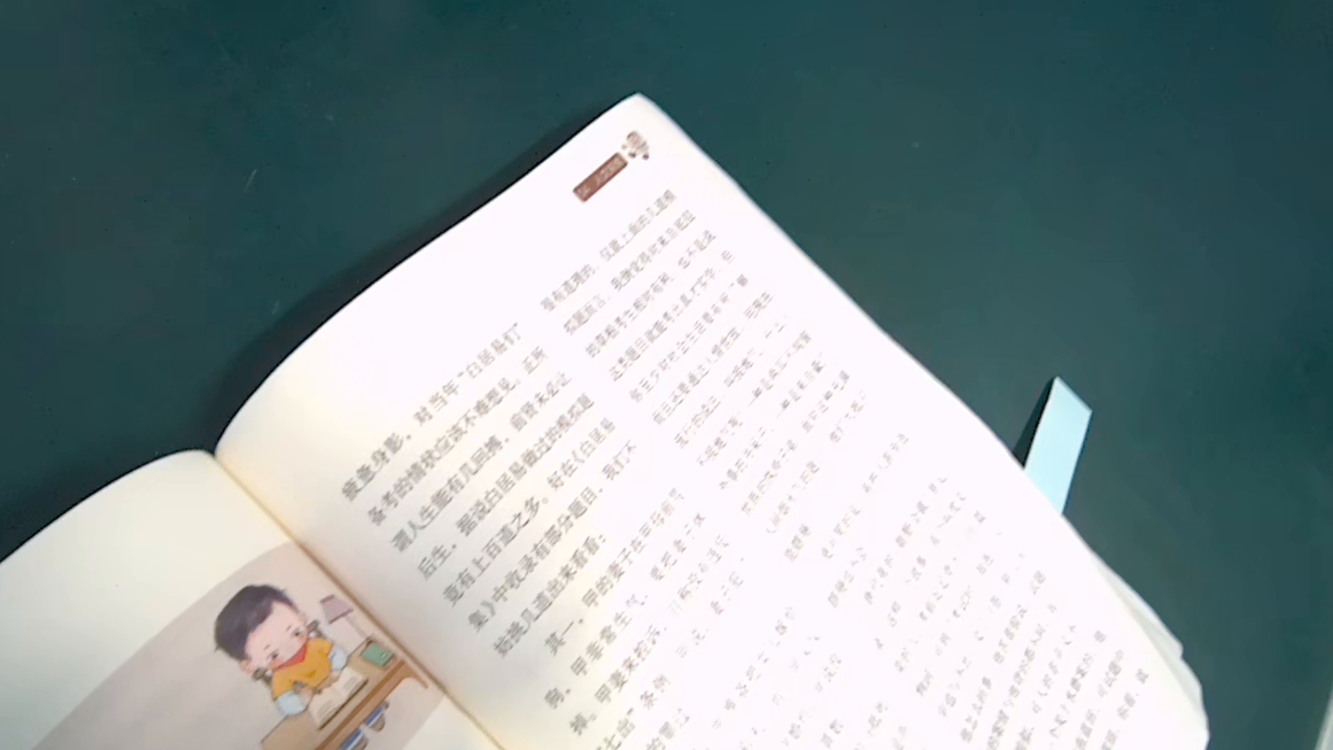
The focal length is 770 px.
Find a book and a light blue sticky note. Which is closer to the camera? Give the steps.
Book: pixel (551, 698), depth ≈ 17.8 cm
Light blue sticky note: pixel (1064, 416), depth ≈ 26.8 cm
Depths: 17.8 < 26.8
Closer: book
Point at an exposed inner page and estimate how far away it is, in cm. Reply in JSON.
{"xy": [712, 555], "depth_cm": 20.1}
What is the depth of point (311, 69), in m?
0.223
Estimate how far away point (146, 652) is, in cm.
15.8
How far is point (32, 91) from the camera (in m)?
0.201
